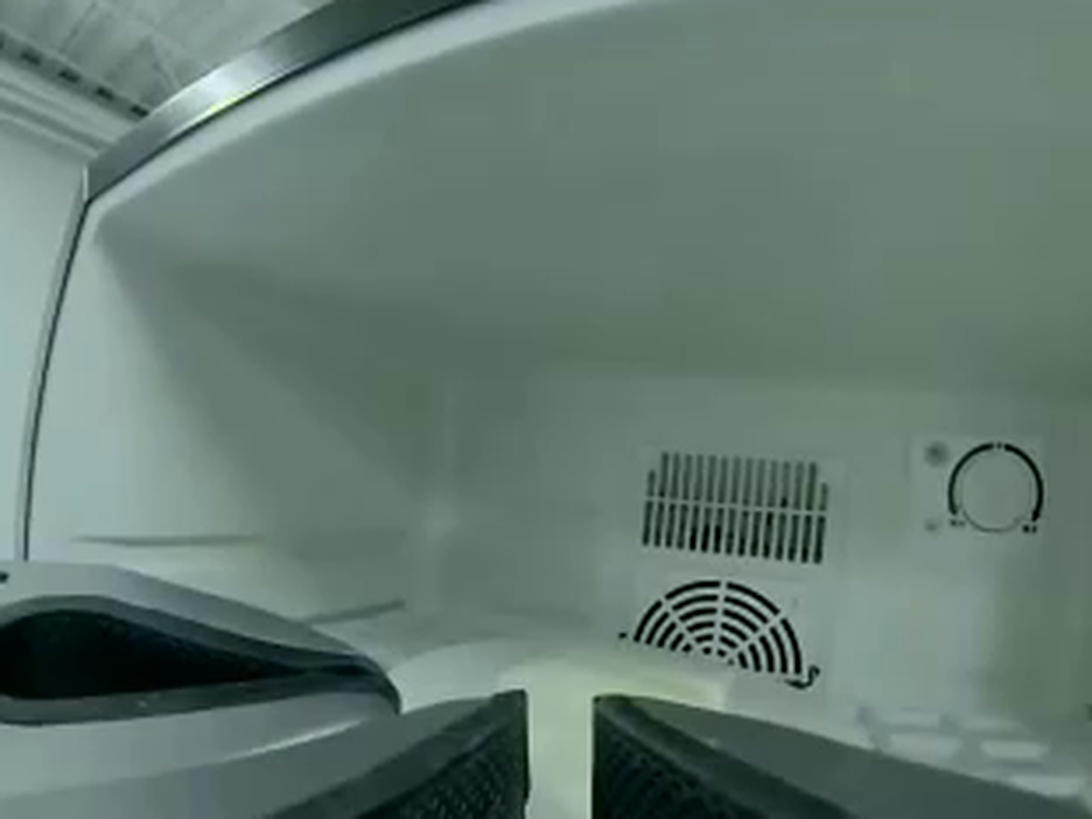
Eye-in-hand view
> What would a ruler say the slotted vent at pixel (712, 505) is, lengthwise in inches? No need to be exact.
~4in
> Judging by the image, how wide do you think the slotted vent at pixel (712, 505) is in inches? No need to be exact.
~2in
> How far into the scene is the slotted vent at pixel (712, 505), counting from the camera in inches? No need to be exact.
~10in
